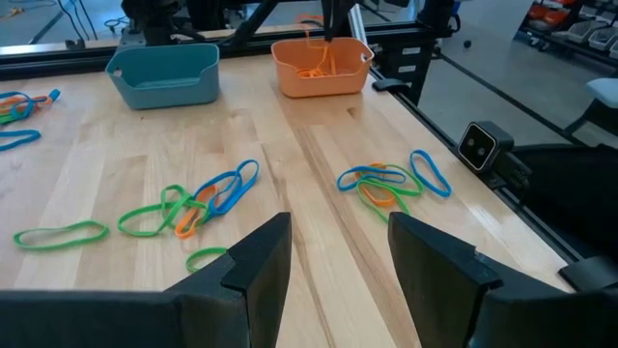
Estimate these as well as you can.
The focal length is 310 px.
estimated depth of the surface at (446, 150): 40 cm
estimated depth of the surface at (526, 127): 194 cm
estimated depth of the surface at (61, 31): 304 cm
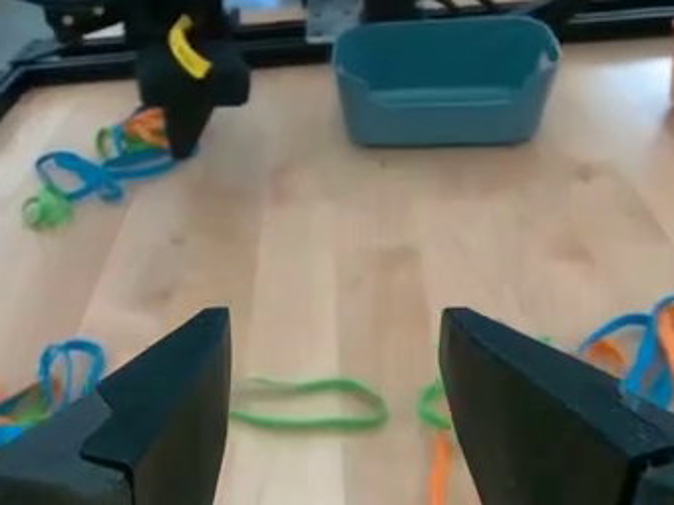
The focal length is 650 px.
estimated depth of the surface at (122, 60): 60 cm
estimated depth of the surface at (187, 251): 39 cm
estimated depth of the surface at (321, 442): 28 cm
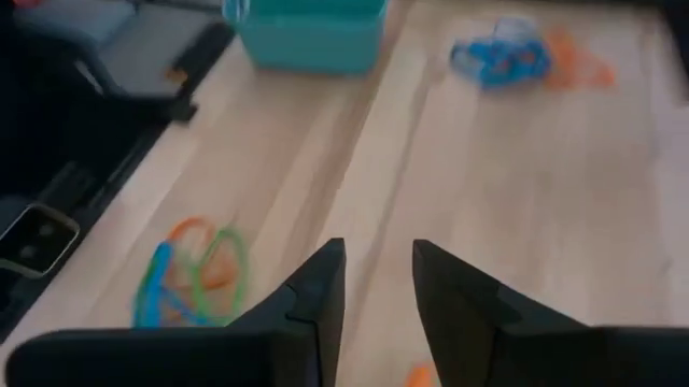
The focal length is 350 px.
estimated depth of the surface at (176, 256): 26 cm
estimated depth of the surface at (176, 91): 36 cm
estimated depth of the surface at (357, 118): 33 cm
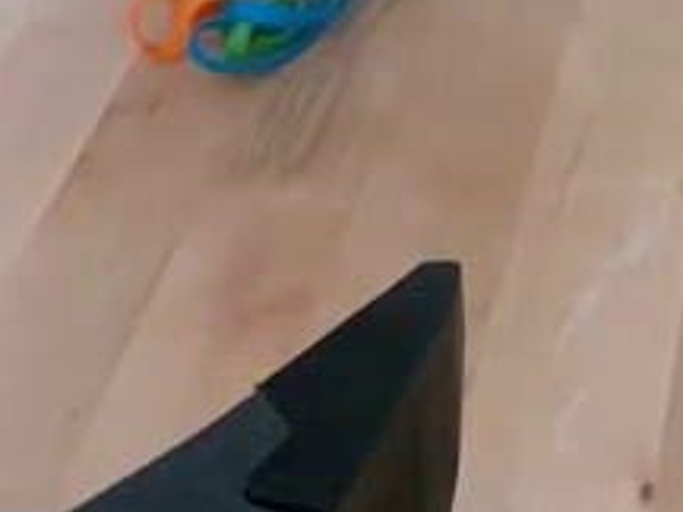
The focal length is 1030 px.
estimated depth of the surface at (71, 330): 29 cm
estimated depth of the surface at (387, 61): 31 cm
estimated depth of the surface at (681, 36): 28 cm
